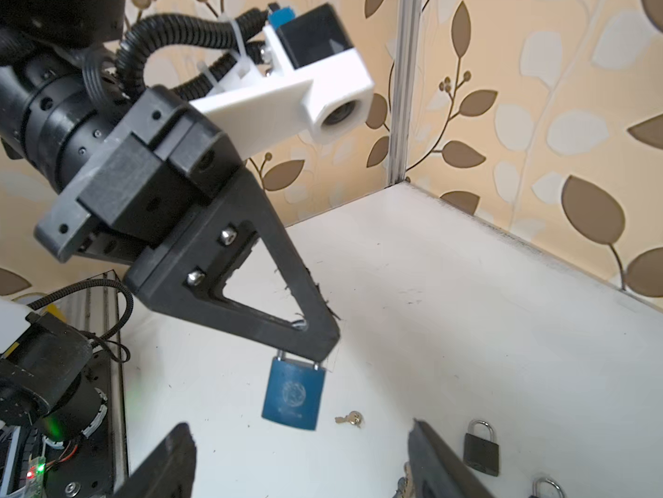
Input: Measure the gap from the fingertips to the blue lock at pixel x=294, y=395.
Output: 0.041 m
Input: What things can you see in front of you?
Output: I can see another robot arm with a black gripper, some padlocks, a key, a white table surface and leaf-patterned walls.
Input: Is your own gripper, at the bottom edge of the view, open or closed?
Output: My gripper is open, with its two fingers apart.
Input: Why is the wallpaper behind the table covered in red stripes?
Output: The wallpaper isn't striped in red; it has brown and pale leaves on a cream or beige background.
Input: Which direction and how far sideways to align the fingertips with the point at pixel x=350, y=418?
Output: 0.060 m right
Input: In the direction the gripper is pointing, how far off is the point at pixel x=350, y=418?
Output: 0.192 m
